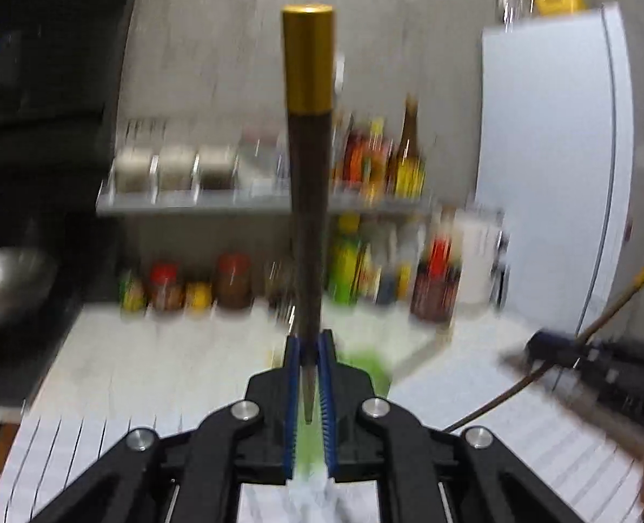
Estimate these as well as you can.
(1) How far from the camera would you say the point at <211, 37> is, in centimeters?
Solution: 63.7 centimeters
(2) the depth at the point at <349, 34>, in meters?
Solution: 0.753 meters
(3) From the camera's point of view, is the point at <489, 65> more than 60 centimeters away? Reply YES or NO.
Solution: YES
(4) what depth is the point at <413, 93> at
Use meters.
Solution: 0.872 meters
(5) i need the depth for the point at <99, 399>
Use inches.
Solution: 16.6 inches
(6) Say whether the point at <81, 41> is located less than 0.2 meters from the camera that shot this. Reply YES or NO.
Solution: NO
